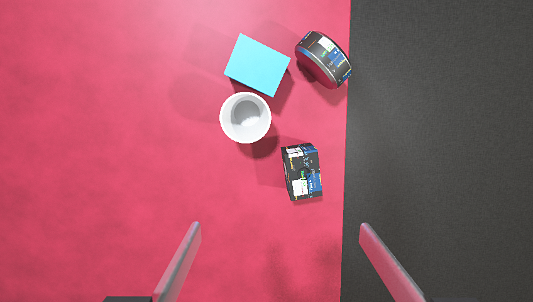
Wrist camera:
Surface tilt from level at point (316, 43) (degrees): 38
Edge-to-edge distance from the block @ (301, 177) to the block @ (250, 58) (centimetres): 8.7
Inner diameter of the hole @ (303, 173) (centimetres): 2.1
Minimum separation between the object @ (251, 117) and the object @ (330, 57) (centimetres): 8.0
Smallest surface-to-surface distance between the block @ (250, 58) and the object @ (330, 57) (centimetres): 1.5
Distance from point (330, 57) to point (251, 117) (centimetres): 15.5
